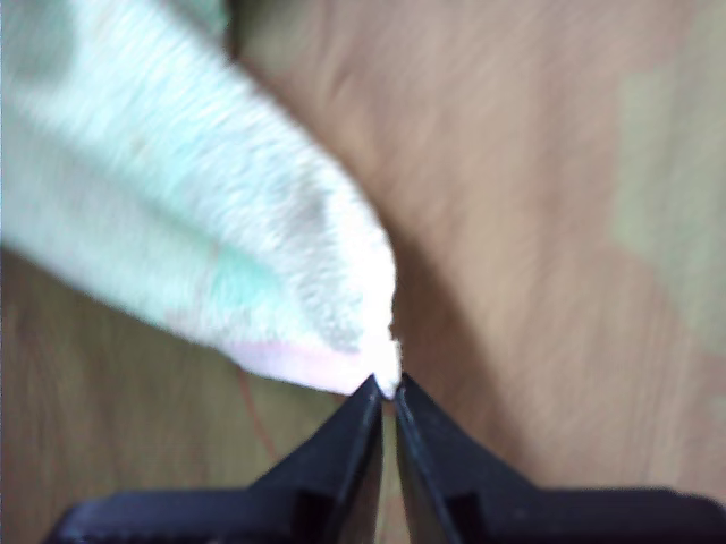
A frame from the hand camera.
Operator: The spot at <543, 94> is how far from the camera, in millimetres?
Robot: 127 millimetres
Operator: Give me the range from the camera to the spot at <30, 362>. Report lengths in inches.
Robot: 9.5 inches
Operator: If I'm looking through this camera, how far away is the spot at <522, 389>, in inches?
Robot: 5.8 inches
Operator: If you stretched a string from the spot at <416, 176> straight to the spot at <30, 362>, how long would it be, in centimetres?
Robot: 21.0 centimetres
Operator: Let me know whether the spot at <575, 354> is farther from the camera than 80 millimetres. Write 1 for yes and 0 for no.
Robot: 1
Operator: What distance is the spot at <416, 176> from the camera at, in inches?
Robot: 5.7 inches
